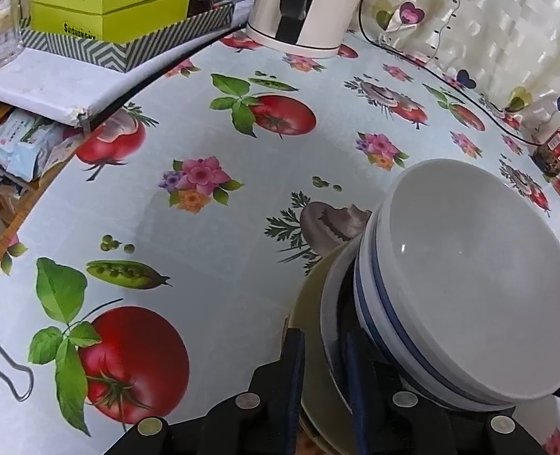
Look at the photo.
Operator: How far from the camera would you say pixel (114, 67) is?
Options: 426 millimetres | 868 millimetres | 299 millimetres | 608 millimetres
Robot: 299 millimetres
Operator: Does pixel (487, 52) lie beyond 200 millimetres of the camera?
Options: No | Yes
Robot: Yes
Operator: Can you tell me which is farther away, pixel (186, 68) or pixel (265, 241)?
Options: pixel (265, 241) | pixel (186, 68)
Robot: pixel (186, 68)
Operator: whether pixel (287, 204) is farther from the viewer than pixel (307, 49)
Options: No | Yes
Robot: No
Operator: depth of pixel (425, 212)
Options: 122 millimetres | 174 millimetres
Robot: 122 millimetres
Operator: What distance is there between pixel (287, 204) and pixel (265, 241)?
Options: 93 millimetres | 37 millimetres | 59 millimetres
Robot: 37 millimetres
